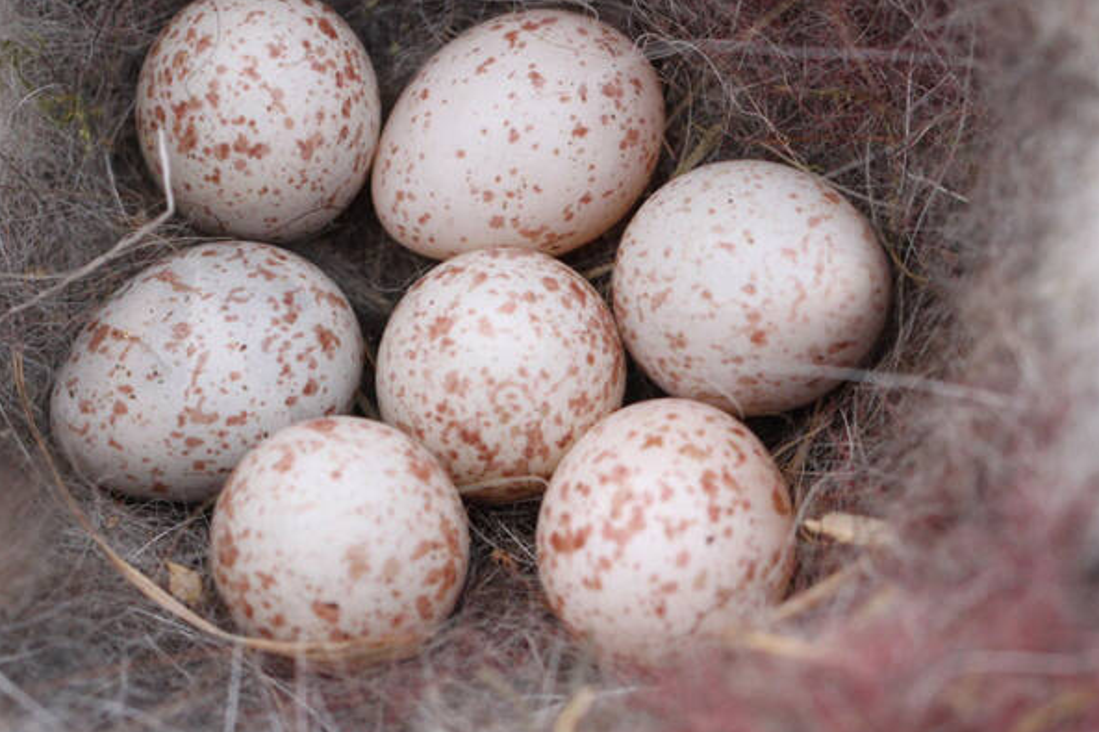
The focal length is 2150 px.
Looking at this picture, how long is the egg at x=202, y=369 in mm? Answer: 15 mm
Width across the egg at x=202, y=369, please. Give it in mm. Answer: 10 mm
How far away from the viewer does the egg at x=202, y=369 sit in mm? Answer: 101 mm
